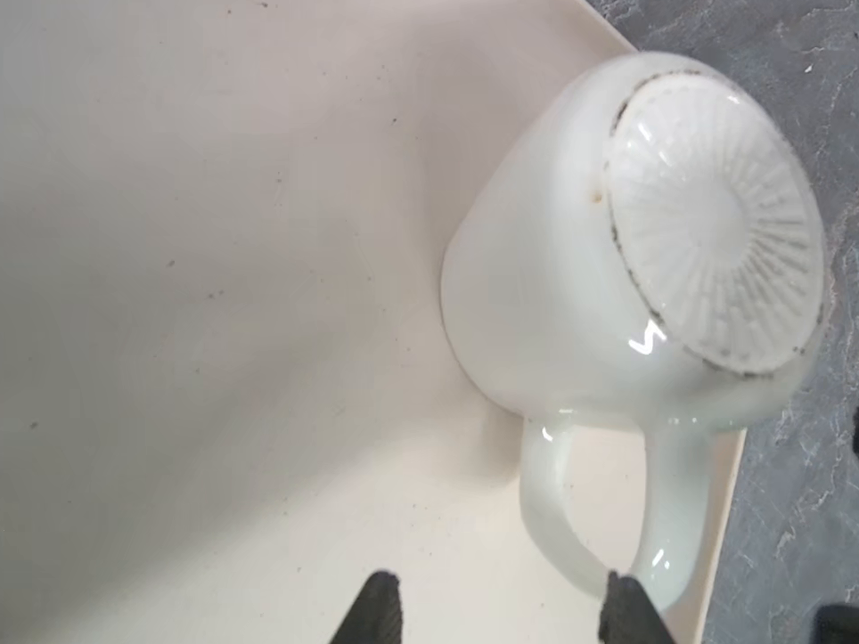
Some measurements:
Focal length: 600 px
### Which direction, left or right, would a camera pan that heads toward the cream mug?
right

### To slide the beige tray at (57,407) away from the centre of the photo, which side of it should you push on, left or right?
right

### Does the left side of the frame lie nearer to the cream mug than the right side does?
no

